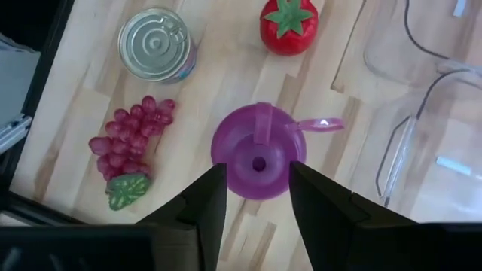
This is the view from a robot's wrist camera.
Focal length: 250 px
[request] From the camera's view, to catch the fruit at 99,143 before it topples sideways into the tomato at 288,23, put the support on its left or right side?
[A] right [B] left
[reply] A
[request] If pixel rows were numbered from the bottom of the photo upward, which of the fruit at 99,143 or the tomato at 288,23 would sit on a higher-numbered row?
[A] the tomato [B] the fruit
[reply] A
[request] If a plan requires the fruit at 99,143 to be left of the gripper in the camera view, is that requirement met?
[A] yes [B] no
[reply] A
